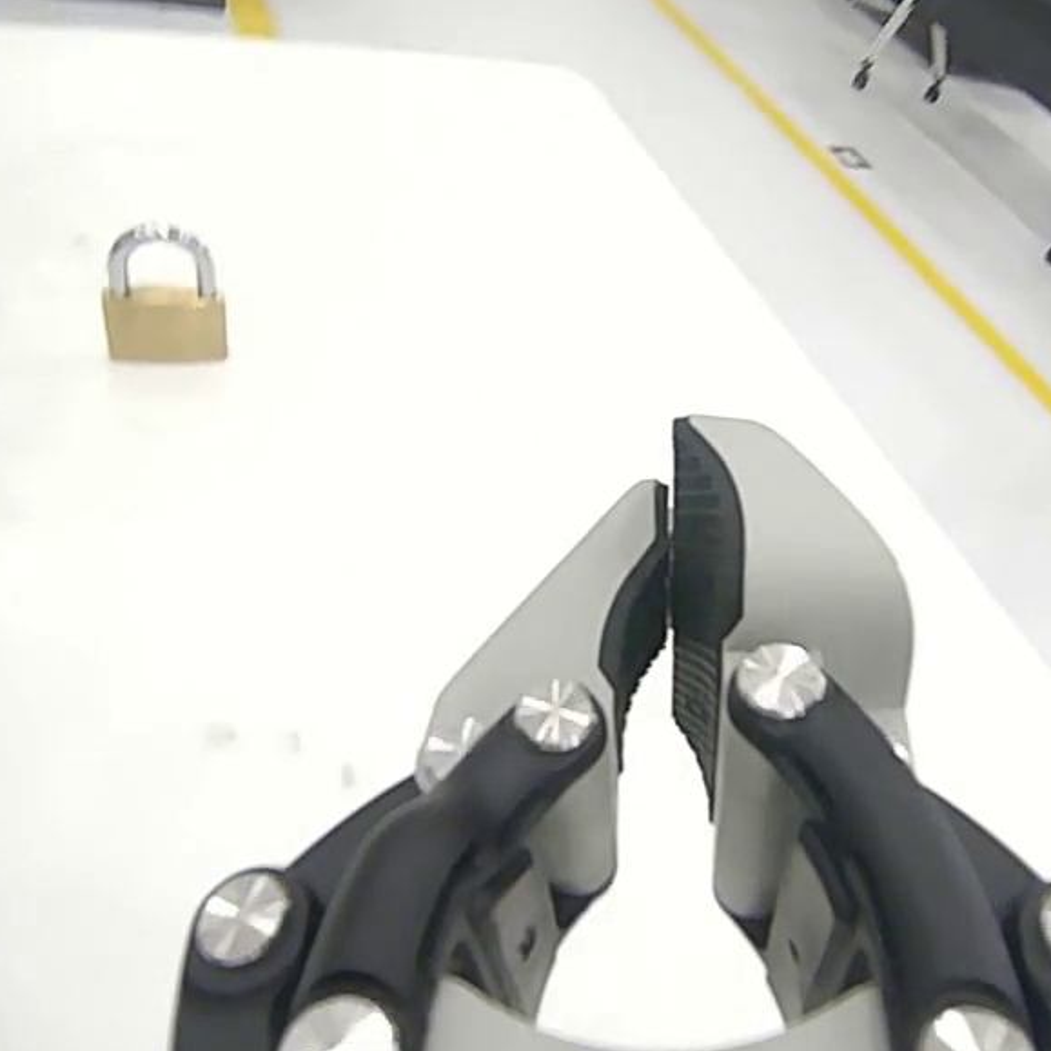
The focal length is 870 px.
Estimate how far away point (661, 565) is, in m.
0.111
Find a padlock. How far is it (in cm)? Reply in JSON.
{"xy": [153, 322], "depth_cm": 34.9}
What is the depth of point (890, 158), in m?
2.527
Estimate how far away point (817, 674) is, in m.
0.086
